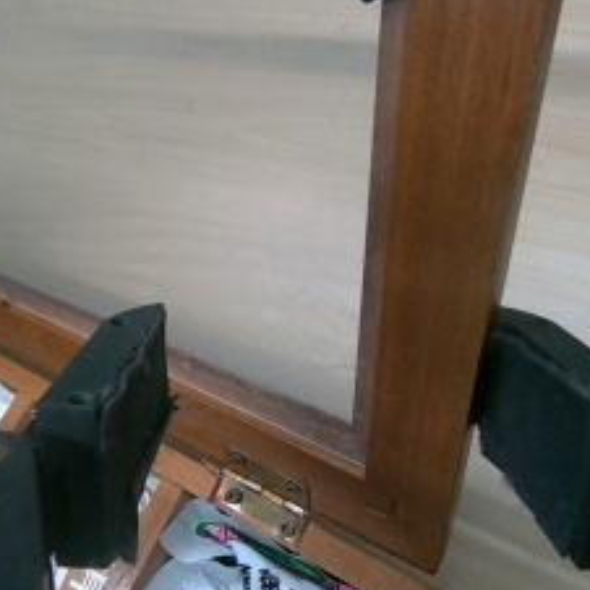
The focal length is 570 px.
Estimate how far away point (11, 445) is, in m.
0.067
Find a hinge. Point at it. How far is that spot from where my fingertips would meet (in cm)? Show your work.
Where the fingertips would meet: at (315, 338), depth ≈ 11.2 cm
Hinge: at (262, 494), depth ≈ 13.8 cm
Ahead = object depth − fingertip depth = 13.8 − 11.2 = 2.6 cm
Right of the fingertips ≈ -1.1 cm
Down from the fingertips ≈ 4.0 cm
Distance = √(ahead² + right² + down²) = √(2.6² + (-1.1)² + 4.0²) = 4.9 cm
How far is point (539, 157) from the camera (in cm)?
21.5
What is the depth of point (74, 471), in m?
0.071
